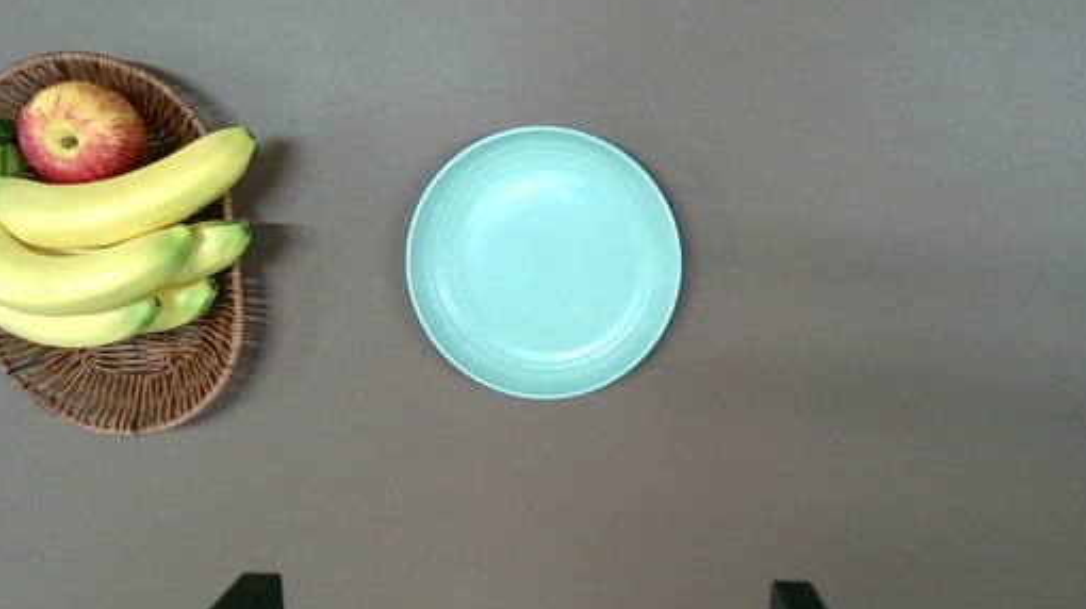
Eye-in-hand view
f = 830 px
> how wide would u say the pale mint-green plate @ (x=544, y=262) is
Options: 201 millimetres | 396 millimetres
201 millimetres
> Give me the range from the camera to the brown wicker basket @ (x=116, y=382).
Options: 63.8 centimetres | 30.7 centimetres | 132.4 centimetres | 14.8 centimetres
63.8 centimetres
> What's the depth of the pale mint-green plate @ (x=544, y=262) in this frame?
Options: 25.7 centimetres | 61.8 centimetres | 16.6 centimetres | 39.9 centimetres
61.8 centimetres
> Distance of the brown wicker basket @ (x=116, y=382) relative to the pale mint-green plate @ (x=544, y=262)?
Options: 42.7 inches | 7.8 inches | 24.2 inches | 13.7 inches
13.7 inches
